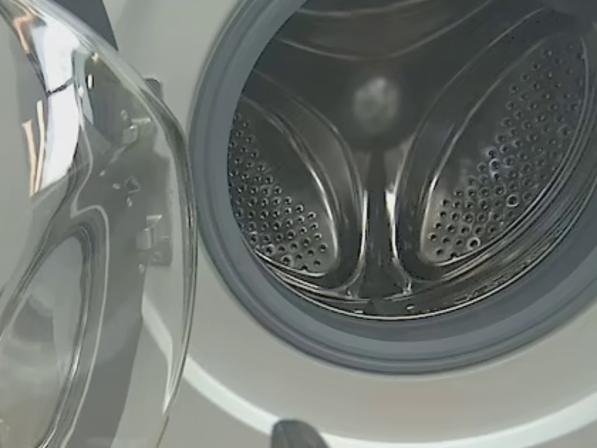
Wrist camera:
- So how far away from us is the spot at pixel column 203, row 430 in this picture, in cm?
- 57.2 centimetres.
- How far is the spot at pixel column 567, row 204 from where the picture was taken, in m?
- 0.573 metres.
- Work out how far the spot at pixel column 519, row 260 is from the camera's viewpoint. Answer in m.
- 0.579 metres.
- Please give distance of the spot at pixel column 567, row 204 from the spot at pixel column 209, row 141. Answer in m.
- 0.264 metres.
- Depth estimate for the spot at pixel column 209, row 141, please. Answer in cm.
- 53.0 centimetres.
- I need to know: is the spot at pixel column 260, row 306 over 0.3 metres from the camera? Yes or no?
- Yes.
